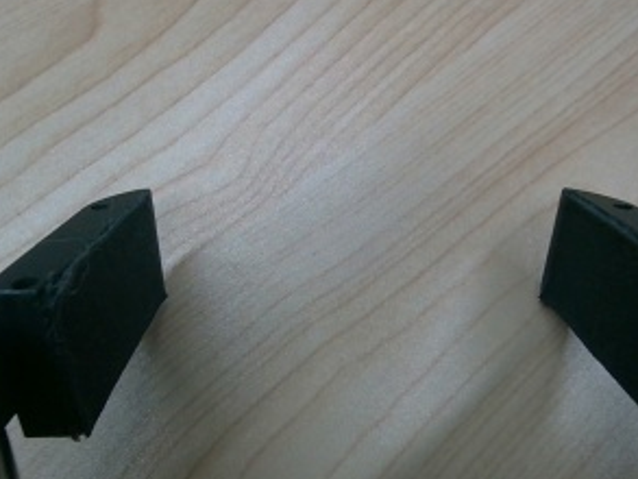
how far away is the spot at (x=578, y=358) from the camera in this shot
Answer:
10.3 cm.
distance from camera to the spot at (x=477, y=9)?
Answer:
14.4 cm.
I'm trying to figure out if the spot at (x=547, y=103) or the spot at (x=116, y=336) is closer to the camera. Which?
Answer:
The spot at (x=116, y=336).
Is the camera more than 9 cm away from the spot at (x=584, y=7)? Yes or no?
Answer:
Yes.
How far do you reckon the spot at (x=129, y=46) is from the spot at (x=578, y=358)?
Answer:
14.4 cm.
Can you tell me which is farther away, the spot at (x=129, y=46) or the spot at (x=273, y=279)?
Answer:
The spot at (x=129, y=46).
